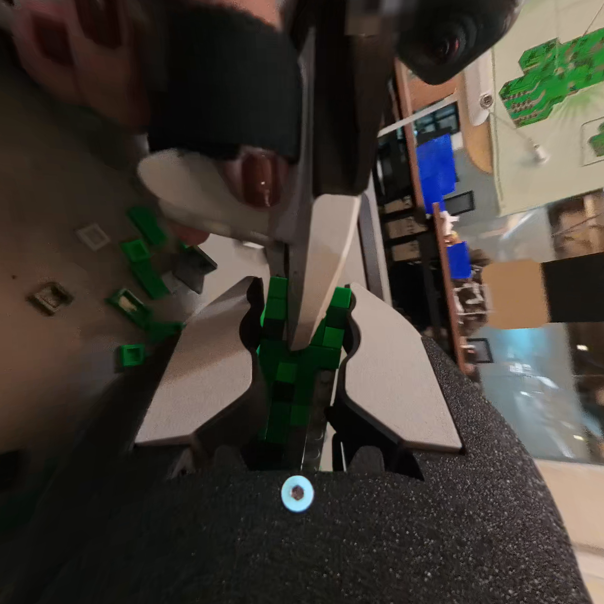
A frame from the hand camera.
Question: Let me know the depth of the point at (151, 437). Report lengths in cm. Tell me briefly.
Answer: Somewhere near 6.1 centimeters.

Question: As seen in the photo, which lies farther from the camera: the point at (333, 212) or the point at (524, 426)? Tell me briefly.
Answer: Probably the point at (524, 426).

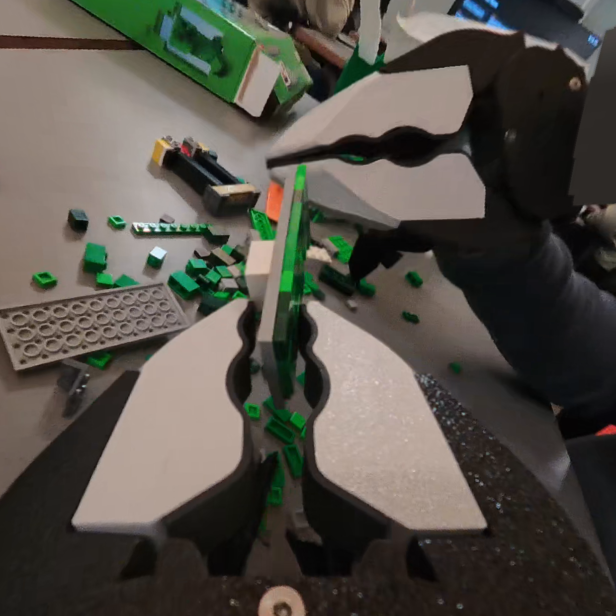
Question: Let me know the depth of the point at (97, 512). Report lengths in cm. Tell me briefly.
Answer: Somewhere near 6.0 centimeters.

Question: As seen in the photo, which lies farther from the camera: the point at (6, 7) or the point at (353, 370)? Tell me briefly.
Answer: Probably the point at (6, 7).

